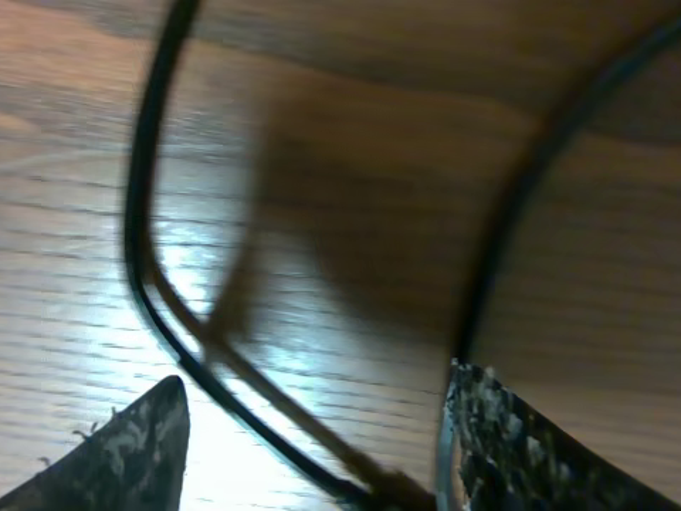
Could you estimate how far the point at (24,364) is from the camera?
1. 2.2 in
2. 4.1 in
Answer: 2
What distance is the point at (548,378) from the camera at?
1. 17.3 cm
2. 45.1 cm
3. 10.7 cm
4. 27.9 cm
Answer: 3
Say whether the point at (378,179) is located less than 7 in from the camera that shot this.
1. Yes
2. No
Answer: 1
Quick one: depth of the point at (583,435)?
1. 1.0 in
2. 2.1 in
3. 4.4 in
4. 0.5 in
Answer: 3
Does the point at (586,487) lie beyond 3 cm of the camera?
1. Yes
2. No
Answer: 1
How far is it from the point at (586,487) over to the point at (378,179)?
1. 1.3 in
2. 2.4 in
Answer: 2
